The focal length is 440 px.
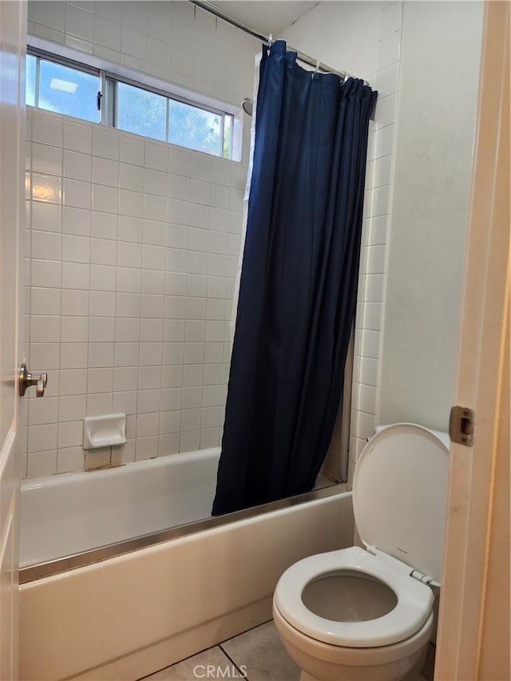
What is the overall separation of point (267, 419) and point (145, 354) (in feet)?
2.32

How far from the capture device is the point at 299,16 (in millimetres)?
2172

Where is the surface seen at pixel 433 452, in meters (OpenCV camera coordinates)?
(0.55, 0.35, 1.37)

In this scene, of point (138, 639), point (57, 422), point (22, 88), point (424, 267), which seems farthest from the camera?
point (57, 422)

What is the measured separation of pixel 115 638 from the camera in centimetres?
130

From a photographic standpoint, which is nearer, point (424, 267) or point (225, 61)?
point (424, 267)

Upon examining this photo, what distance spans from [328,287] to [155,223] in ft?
2.89

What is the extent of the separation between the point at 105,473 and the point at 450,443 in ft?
5.67

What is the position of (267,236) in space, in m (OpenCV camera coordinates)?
(0.04, -0.38, 1.59)

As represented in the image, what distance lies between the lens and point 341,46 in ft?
6.44

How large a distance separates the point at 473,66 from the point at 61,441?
6.92ft

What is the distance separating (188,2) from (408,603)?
258 centimetres

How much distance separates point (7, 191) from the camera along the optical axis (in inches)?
25.1

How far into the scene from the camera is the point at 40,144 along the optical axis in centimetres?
175

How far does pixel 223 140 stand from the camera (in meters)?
2.36

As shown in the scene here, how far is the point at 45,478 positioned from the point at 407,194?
1.87 m

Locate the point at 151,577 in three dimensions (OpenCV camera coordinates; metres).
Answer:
(-0.32, 0.73, 1.35)

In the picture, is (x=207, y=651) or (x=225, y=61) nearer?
(x=207, y=651)

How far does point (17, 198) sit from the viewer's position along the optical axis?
78cm

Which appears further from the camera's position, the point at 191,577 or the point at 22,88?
the point at 191,577

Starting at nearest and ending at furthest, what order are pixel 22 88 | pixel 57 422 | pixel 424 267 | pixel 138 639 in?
pixel 22 88 → pixel 138 639 → pixel 424 267 → pixel 57 422

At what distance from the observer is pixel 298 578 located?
52.1 inches

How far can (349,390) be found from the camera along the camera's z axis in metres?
1.88
